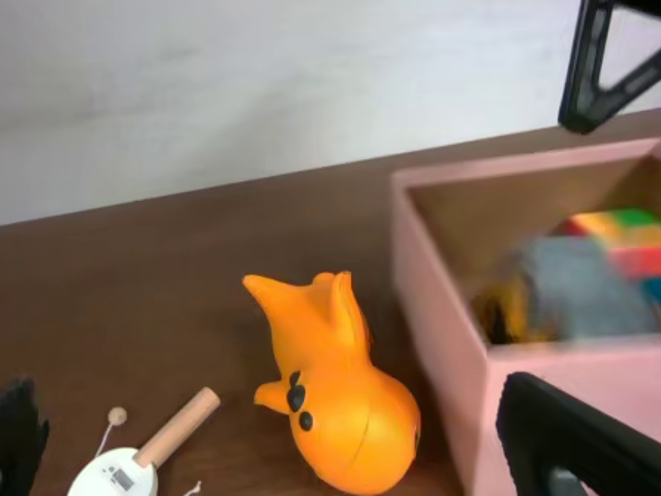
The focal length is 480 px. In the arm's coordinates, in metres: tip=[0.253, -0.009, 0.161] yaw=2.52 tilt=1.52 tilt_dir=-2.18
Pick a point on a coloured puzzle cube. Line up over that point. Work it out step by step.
Coloured puzzle cube: pixel (646, 250)
Spot straight below the gripper: below the image
Gap right in the image ≈ 0.229 m
Gap up in the image ≈ 0.201 m
Image right, in the arm's axes = (cos(yaw), sin(yaw)) = (cos(2.52), sin(2.52)) = (-0.813, 0.582)
Image up, in the arm's axes = (-sin(yaw), cos(yaw)) = (-0.582, -0.813)
Move = gap right × image right + gap up × image up = 0.229 × (-0.813, 0.582) + 0.201 × (-0.582, -0.813) = (-0.303, -0.030) m
Goal = tip + move = (0.253, -0.009) + (-0.303, -0.030) = (-0.050, -0.039) m
Length of the move = √((-0.303)² + (-0.030)²) = 0.304 m
Lined up to begin with (within 0.02 m)? 0.304 ≥ 0.02, so no
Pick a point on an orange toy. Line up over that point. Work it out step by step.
Orange toy: pixel (348, 406)
Spot straight below the gripper: below the image
Gap right in the image ≈ 0.020 m
Gap up in the image ≈ 0.088 m
Image right, in the arm's axes = (cos(yaw), sin(yaw)) = (cos(2.52), sin(2.52)) = (-0.813, 0.582)
Image up, in the arm's axes = (-sin(yaw), cos(yaw)) = (-0.582, -0.813)
Move = gap right × image right + gap up × image up = 0.020 × (-0.813, 0.582) + 0.088 × (-0.582, -0.813) = (-0.067, -0.060) m
Goal = tip + move = (0.253, -0.009) + (-0.067, -0.060) = (0.186, -0.069) m
Length of the move = √((-0.067)² + (-0.060)²) = 0.090 m
Lined up to begin with (within 0.02 m)? 0.090 ≥ 0.02, so no
